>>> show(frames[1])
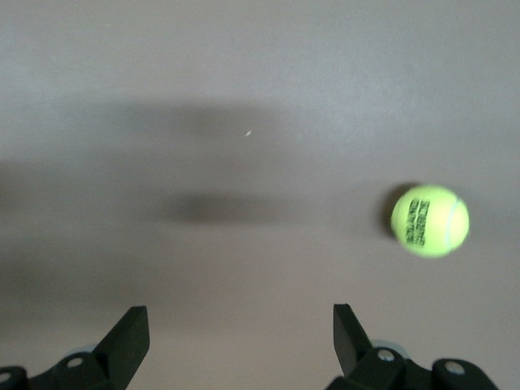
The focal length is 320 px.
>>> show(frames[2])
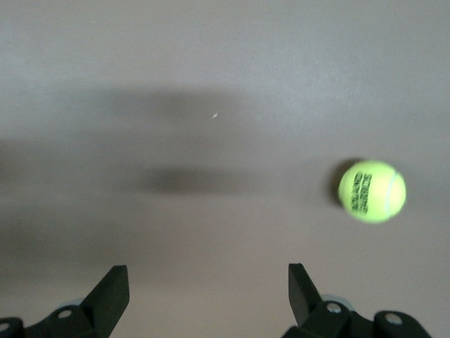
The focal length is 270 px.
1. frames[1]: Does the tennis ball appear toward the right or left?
right
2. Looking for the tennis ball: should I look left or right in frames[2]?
right
